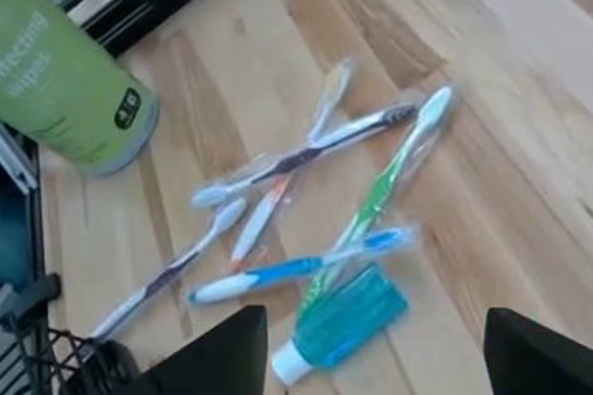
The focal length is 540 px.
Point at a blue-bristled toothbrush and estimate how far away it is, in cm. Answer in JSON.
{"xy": [367, 126], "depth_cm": 39.6}
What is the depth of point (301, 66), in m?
0.47
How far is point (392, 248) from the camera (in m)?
0.35
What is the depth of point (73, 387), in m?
0.41
